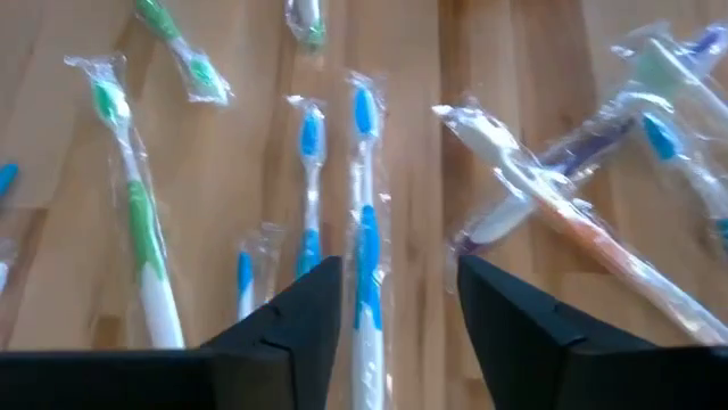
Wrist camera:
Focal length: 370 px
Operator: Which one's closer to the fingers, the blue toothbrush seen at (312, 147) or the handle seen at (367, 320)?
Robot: The handle
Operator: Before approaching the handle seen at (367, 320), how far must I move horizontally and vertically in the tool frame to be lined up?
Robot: Left 1.2 cm; down 5.6 cm
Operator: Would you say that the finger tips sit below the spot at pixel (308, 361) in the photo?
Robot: No
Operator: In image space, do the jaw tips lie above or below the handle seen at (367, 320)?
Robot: Above
